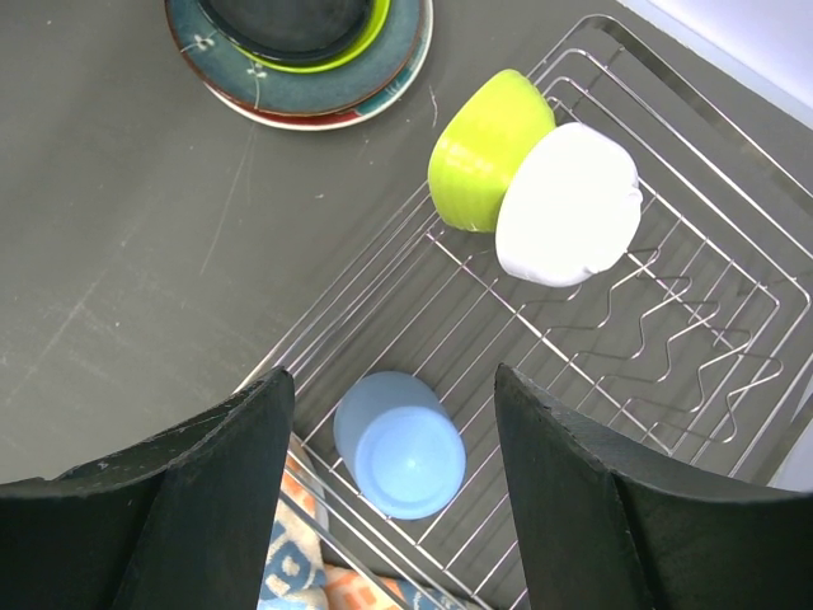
If a pan meant to centre the dark teal plate near <258, 88> went the right way but far too far, which edge of the view would the dark teal plate near <258, 88> drift toward, left or right? Answer: right
Which way should I slide the picture under the crop box to centre the dish rack near <681, 348>, left or right? Answer: left
